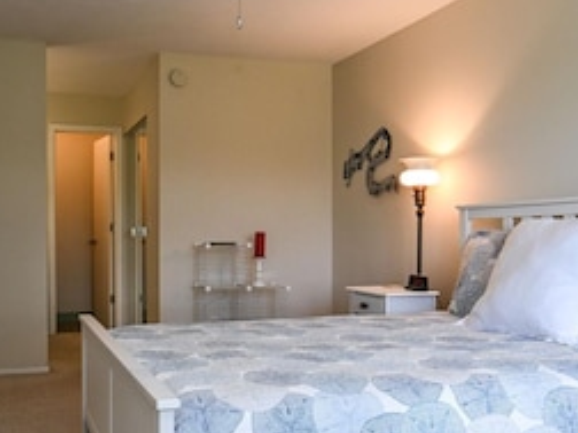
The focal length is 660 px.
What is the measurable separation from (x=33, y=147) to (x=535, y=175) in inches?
131

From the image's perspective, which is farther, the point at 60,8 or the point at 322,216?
the point at 322,216

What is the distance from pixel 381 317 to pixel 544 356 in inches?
43.3

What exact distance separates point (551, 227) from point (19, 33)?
3.59 meters

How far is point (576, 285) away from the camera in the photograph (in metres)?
2.50

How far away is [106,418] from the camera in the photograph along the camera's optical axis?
2.38 m

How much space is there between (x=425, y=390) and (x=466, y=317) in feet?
3.89

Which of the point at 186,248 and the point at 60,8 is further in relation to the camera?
the point at 186,248

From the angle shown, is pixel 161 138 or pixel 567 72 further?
pixel 161 138

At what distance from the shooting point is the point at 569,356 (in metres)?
2.22

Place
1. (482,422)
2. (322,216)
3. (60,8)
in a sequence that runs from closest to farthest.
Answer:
(482,422) < (60,8) < (322,216)

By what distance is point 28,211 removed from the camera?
4.64 metres

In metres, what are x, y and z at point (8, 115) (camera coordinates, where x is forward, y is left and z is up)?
(4.54, 2.02, 0.72)

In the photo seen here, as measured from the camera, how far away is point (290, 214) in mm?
5411

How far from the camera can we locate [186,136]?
5.05 meters

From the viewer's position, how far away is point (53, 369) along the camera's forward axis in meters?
4.81

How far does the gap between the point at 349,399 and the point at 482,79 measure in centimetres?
260

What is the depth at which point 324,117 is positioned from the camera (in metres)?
5.53

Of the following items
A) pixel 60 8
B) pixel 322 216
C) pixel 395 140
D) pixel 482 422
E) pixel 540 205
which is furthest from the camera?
pixel 322 216

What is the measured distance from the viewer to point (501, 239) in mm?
3293

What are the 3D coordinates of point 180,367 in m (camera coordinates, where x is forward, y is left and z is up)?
(1.99, 0.34, -0.47)

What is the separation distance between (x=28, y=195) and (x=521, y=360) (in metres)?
3.68

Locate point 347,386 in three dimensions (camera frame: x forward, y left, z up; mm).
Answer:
(1790, -151, -460)
